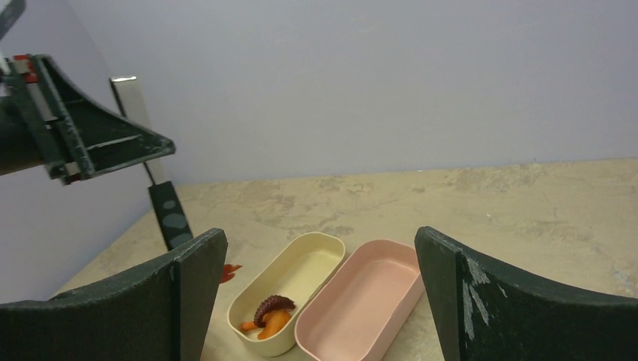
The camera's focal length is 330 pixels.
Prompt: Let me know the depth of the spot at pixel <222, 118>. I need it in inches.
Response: 30.6 in

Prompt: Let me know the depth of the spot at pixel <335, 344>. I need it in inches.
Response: 15.6 in

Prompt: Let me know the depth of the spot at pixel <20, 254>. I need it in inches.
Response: 25.4 in

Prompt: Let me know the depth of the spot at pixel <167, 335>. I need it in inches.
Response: 3.6 in

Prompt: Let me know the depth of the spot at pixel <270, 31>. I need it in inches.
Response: 24.4 in

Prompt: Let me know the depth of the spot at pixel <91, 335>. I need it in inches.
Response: 2.4 in

